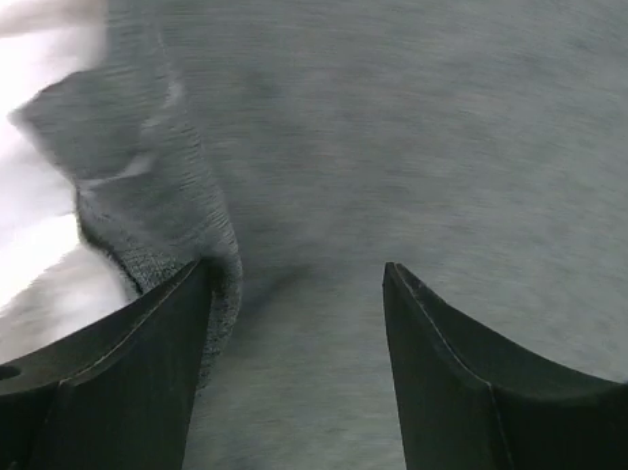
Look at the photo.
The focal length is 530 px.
aligned with the grey cloth near 473,79 within 0.04 m? No
Tell me the along-axis distance from the gripper's tips to the grey cloth near 473,79. 0.068 m
